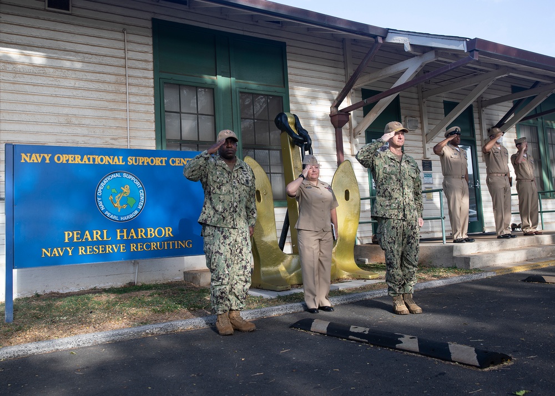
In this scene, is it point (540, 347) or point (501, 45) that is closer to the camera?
point (540, 347)

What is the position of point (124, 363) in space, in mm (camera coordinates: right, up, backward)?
(-1153, -1249, -3535)

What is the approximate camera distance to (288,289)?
6.06 metres

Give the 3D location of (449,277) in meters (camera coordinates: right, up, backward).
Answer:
(2.46, -1.13, -6.71)

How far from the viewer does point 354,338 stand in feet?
12.5

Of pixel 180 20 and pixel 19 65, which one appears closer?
pixel 19 65

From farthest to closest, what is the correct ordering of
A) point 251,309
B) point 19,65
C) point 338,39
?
point 338,39 > point 19,65 > point 251,309

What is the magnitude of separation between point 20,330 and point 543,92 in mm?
11565

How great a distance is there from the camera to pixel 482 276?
675 cm

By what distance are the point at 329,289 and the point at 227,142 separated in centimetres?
204

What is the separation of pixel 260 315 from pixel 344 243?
2.31 metres

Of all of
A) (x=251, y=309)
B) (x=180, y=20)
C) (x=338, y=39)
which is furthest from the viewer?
(x=338, y=39)

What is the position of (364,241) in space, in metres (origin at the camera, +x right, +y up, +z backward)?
(1.76, -0.89, -9.52)

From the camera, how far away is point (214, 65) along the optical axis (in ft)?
26.5

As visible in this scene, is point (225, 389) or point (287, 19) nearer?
point (225, 389)

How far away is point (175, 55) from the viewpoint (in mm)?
7688

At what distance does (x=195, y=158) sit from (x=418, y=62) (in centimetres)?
576

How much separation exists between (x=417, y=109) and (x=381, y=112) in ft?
5.30

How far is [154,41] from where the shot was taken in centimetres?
747

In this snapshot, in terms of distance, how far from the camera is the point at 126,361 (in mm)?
3594

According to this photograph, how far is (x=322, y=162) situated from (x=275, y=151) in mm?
945

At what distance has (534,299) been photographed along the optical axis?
507 centimetres

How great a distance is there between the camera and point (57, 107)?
6625mm
